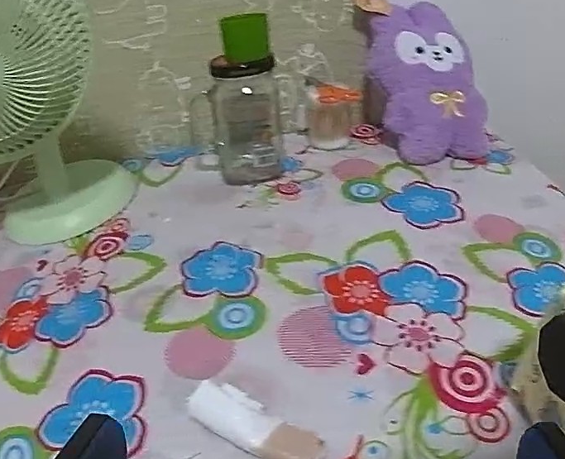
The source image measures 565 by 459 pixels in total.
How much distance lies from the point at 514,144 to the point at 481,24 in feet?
0.717

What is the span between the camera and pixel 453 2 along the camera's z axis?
637mm

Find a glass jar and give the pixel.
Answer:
(243,120)

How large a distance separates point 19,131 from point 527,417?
0.476 metres

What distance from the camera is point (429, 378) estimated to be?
12.76 inches

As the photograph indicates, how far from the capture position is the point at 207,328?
386 mm

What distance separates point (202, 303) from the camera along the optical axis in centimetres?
41.0

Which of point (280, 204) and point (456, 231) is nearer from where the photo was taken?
point (456, 231)

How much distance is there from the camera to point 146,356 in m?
0.365

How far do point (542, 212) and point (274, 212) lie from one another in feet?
0.926

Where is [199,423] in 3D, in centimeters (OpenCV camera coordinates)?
(-5.5, 12.5, 31.0)

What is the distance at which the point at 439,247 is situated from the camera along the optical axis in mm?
448

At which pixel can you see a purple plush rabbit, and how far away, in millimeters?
[429,81], 569 millimeters

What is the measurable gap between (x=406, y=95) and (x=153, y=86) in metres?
0.322

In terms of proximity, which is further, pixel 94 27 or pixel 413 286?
pixel 94 27

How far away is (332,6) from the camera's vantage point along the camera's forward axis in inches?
24.45

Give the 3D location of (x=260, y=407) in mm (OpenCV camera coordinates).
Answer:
(-15, 112, 309)

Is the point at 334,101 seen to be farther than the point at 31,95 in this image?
Yes

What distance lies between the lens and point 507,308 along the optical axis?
1.223ft
